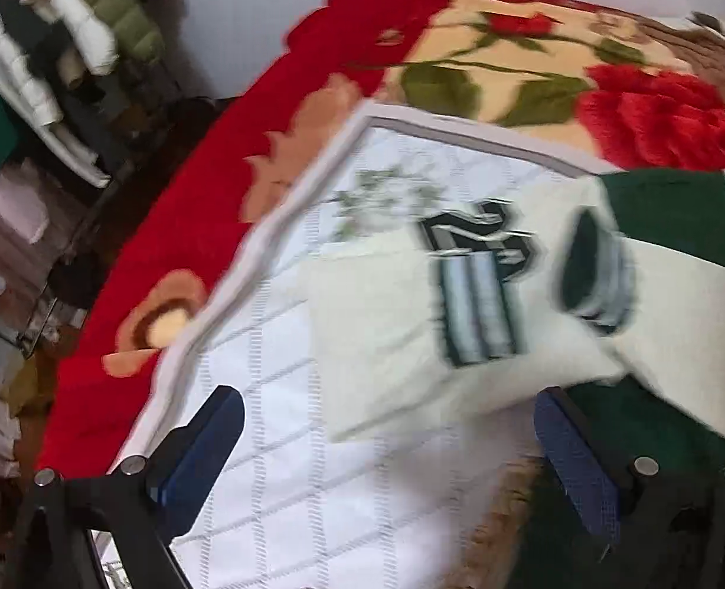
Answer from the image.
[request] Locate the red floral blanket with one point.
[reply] (508,61)
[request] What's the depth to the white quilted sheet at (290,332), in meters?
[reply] Its depth is about 0.360m.
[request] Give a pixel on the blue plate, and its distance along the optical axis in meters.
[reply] There isn't a blue plate in this view.
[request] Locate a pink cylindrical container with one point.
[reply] I don't see a pink cylindrical container.
